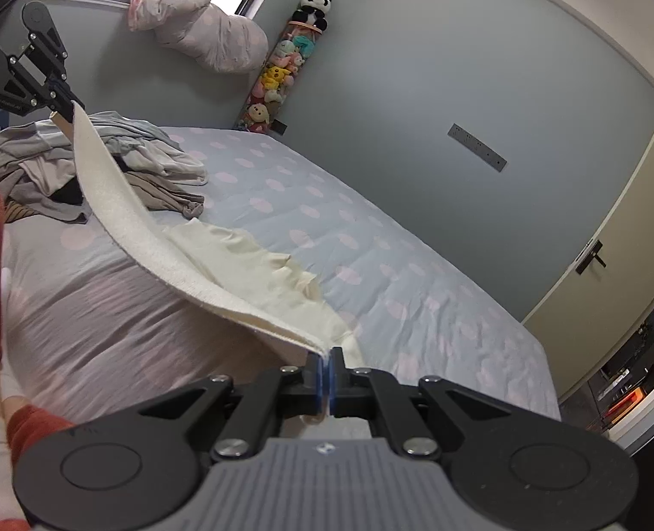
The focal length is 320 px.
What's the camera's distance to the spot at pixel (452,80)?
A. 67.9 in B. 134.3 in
A.
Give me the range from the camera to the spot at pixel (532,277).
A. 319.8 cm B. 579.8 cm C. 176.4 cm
C.
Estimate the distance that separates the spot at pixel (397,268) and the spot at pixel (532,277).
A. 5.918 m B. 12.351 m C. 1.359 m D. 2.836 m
C.
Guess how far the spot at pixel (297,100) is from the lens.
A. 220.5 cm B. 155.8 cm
A.
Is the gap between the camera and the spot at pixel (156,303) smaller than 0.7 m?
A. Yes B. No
A.
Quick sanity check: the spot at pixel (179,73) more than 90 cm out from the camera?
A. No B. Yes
B.
